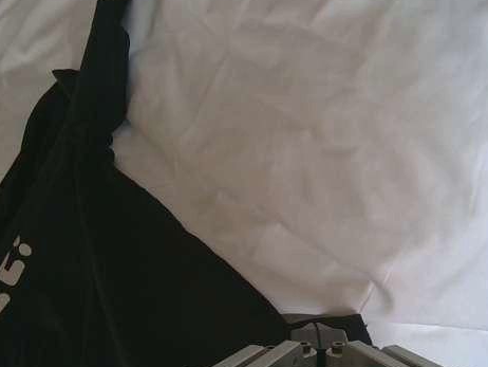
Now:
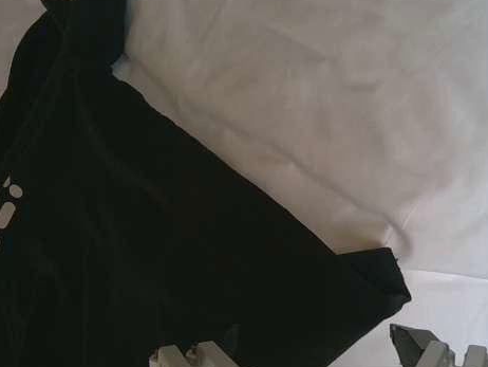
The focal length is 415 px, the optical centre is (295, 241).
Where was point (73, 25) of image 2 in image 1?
[79, 98]
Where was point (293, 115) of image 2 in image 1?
[278, 179]
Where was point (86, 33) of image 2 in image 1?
[91, 104]
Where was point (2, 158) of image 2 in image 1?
[14, 217]
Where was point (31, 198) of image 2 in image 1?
[38, 256]
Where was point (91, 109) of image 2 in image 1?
[95, 173]
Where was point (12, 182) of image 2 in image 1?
[21, 241]
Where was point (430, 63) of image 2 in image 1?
[401, 130]
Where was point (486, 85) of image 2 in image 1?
[453, 148]
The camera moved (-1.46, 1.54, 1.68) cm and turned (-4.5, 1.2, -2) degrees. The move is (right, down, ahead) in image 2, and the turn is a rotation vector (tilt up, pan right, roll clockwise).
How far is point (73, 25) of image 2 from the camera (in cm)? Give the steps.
Match in image 1: (79, 98)
Lens distortion: small
Without the rotation = (79, 98) rotated by (4.5, -1.2, 2) degrees = (67, 51)
Disparity in y = 51 − 25 = 26 px
Pixels from centre = 51 − 241 = -190 px
Depth = (focal length × move down − pixels from centre × move ahead) ÷ disparity = (415 × 1.54 − (-190) × 1.68) ÷ 26 = (639.1 − (-319.2)) ÷ 26 = 958.3 ÷ 26 = 36.9 cm
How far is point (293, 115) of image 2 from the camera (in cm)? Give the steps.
Match in image 1: (278, 179)
Lens distortion: small
Without the rotation = (278, 179) rotated by (4.5, -1.2, 2) degrees = (272, 144)
Disparity in y = 144 − 115 = 29 px
Pixels from centre = 144 − 241 = -97 px
Depth = (focal length × move down − pixels from centre × move ahead) ÷ disparity = (415 × 1.54 − (-97) × 1.68) ÷ 29 = (639.1 − (-162.96)) ÷ 29 = 802.06 ÷ 29 = 27.7 cm
